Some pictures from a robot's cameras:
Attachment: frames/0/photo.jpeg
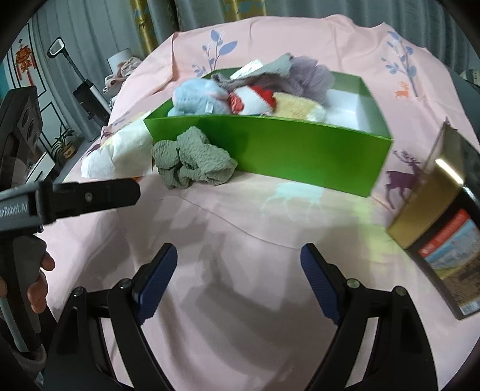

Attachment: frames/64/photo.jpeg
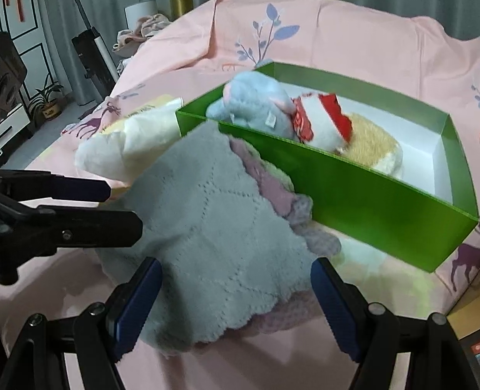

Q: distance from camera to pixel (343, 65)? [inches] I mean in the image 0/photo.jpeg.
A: 13.4 inches.
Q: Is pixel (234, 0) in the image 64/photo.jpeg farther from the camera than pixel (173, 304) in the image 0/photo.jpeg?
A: Yes.
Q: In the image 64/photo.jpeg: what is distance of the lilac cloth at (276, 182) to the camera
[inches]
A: 6.2 inches.
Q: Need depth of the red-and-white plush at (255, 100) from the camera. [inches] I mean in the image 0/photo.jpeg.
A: 7.0 inches.
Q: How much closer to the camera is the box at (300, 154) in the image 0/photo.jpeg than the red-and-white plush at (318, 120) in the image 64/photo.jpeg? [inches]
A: 1.3 inches.
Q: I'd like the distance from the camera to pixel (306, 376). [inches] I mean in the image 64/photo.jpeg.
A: 4.2 inches.
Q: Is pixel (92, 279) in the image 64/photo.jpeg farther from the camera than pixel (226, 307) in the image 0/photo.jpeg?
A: Yes.
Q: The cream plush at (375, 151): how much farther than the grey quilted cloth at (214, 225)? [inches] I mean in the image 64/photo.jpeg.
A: 1.7 inches.
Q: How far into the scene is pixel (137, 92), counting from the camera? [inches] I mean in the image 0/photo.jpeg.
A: 19.5 inches.
